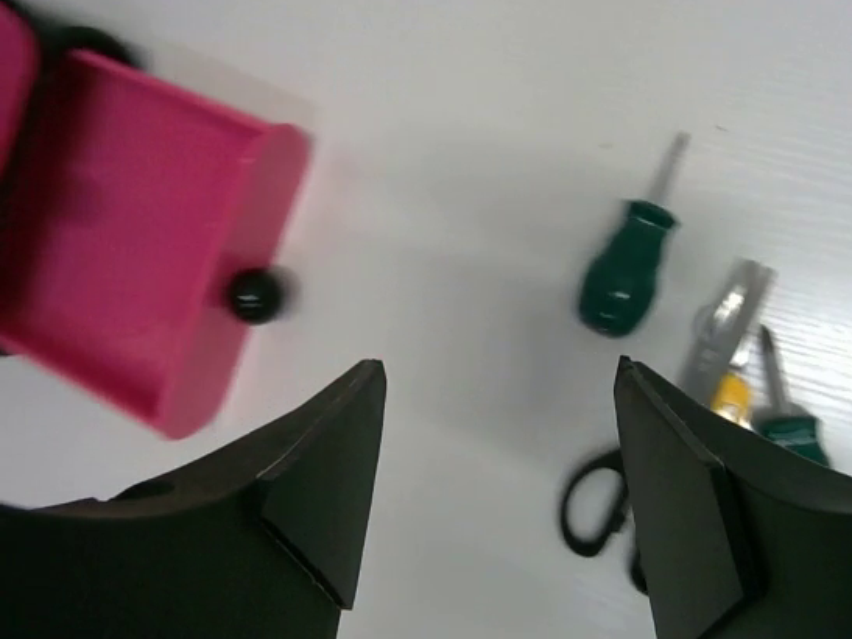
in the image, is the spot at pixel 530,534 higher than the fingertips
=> No.
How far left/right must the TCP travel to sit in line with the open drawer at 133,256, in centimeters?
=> Should be 21.6 cm to the left.
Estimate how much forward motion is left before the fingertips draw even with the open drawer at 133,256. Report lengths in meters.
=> It's 0.167 m.
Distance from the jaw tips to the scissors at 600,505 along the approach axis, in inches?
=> 1.1 in ahead.
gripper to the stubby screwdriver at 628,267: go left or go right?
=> right
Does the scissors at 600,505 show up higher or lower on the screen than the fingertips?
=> The scissors at 600,505 is lower in the photo.
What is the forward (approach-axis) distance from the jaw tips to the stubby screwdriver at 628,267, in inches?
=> 3.8 in from the fingertips.
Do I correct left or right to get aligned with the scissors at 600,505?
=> From what I can see, right.
